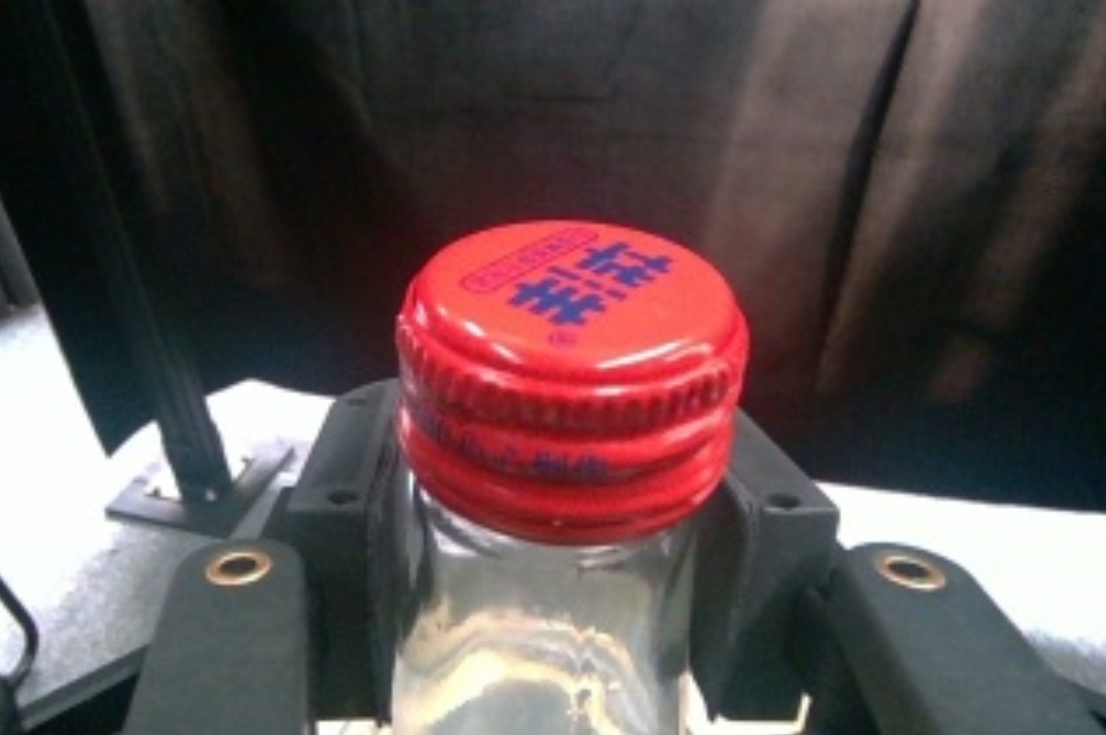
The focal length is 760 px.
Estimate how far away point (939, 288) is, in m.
1.094
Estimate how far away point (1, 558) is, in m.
1.501
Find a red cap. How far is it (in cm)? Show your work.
Pixel: (568, 323)
Edge pixels: (404, 383), (740, 383)
Size in pixels = 740 - 404 = 336 px
True size: about 3.3 cm
Depth = focal length * true size / size in pixels = 760 * 3.3 / 336 = 7.5 cm
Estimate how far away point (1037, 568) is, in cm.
122.3
